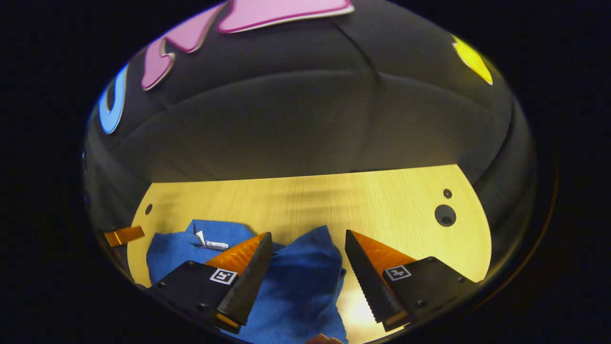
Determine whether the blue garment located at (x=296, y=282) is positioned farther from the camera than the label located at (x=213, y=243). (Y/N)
N
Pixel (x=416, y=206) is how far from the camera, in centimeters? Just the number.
24.2
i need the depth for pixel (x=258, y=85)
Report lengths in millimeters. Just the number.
163
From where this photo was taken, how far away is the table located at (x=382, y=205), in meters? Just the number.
0.260
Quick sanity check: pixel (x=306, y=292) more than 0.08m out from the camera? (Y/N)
Y
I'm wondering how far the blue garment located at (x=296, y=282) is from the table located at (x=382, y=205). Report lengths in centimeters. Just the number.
21.2
